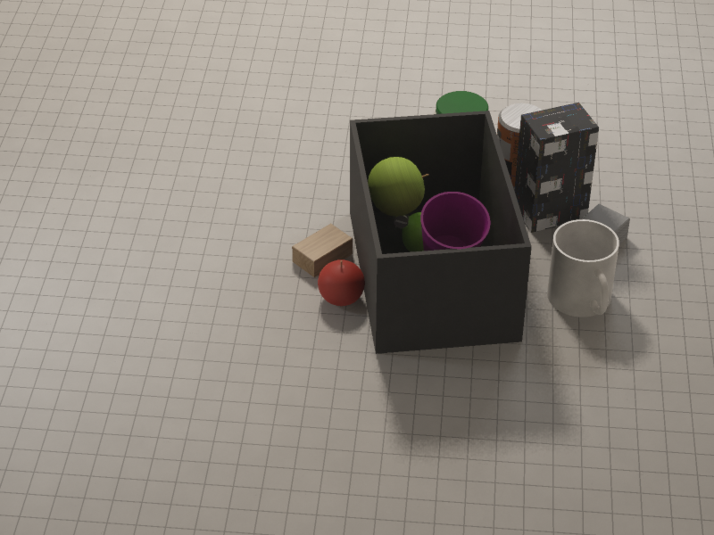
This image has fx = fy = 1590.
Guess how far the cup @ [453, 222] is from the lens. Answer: About 2.13 meters.
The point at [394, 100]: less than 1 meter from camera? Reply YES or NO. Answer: NO.
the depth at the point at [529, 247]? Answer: About 2.05 meters.
